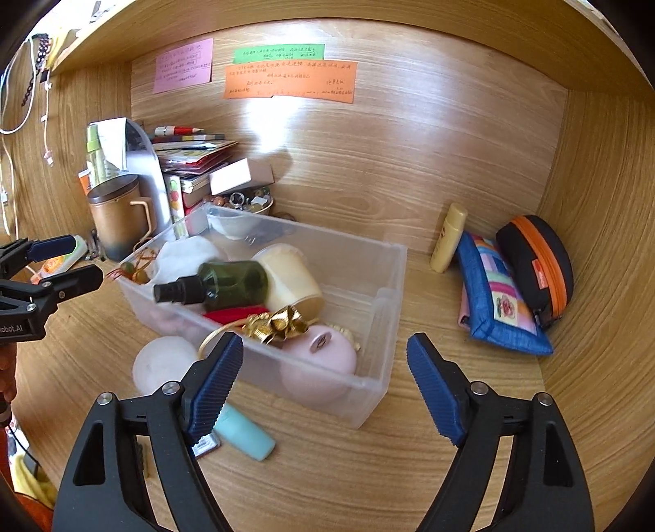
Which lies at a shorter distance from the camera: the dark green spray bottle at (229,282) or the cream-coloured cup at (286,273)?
The dark green spray bottle.

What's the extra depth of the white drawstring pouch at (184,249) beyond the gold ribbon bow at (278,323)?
About 0.039 m.

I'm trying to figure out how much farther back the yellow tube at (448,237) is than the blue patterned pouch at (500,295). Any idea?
About 0.094 m.

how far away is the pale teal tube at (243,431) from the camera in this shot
About 0.153 m.

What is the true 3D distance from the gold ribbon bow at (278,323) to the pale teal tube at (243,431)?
About 0.089 m.

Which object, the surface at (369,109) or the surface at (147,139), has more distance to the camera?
The surface at (369,109).

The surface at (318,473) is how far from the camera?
About 0.143 m.

